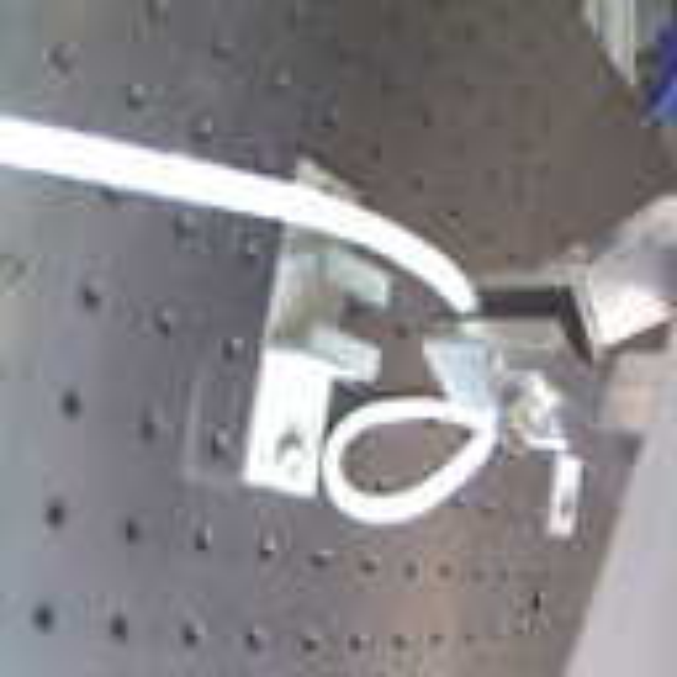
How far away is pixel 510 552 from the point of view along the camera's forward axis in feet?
0.904

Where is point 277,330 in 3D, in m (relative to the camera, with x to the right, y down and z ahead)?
(-0.019, -0.002, 0.188)

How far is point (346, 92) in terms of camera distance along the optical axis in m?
0.212

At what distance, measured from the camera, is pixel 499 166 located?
0.896 ft

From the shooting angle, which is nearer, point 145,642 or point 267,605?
point 145,642

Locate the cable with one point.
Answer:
(399, 245)

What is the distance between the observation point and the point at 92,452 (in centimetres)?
15.2

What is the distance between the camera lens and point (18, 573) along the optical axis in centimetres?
13.7

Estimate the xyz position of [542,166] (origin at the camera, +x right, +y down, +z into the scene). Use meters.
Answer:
(0.120, -0.074, 0.300)

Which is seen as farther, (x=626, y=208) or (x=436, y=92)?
(x=626, y=208)

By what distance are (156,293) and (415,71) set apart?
14.0 centimetres

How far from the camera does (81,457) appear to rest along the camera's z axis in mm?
150

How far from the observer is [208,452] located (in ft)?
0.575

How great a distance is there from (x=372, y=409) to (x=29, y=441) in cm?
12.5

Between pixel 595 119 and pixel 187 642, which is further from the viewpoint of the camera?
pixel 595 119

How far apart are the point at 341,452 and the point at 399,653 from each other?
77 millimetres

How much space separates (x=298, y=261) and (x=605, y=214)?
265mm

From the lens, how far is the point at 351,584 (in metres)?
0.210
